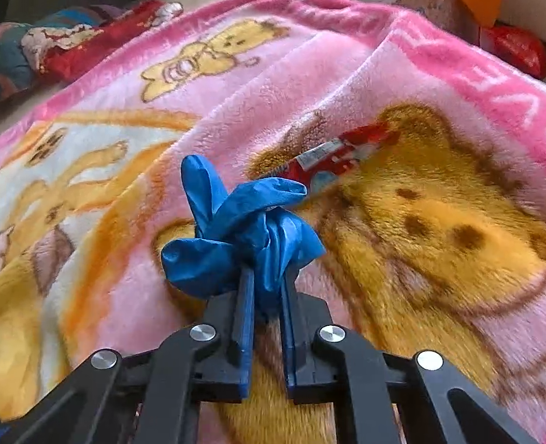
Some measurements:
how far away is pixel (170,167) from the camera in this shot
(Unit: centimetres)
Approximately 19.8 centimetres.
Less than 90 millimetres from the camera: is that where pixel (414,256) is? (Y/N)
N.
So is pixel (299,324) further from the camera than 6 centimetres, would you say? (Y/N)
Y.
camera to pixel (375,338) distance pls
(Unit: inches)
Approximately 4.9 inches.
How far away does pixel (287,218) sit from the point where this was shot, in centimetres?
Approximately 12.2 centimetres.
